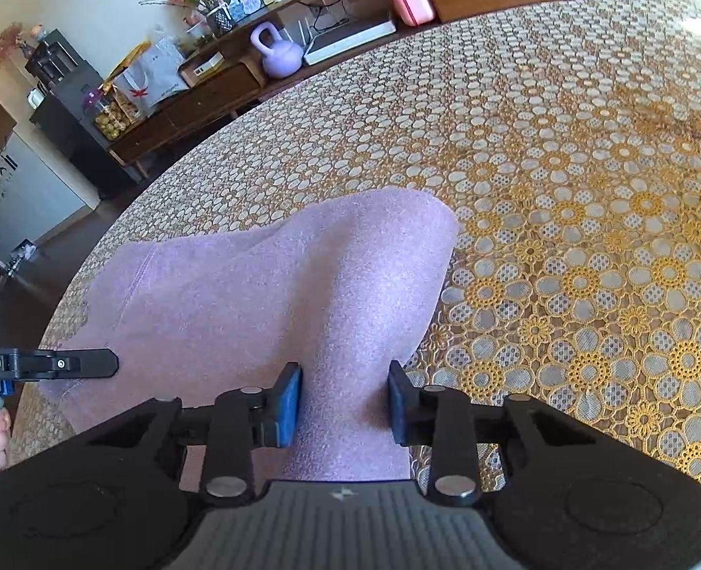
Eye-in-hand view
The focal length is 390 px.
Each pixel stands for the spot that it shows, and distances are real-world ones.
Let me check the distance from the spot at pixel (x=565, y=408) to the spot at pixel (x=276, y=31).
1.73 metres

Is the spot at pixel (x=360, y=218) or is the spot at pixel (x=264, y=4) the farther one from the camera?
the spot at pixel (x=264, y=4)

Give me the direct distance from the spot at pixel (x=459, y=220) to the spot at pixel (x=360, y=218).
0.08 metres

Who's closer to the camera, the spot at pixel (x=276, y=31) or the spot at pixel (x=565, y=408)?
the spot at pixel (x=565, y=408)

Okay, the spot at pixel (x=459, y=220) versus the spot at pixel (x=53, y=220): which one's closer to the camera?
the spot at pixel (x=459, y=220)

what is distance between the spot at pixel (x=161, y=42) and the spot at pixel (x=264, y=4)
0.50 metres

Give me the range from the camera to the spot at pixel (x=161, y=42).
1.35 metres

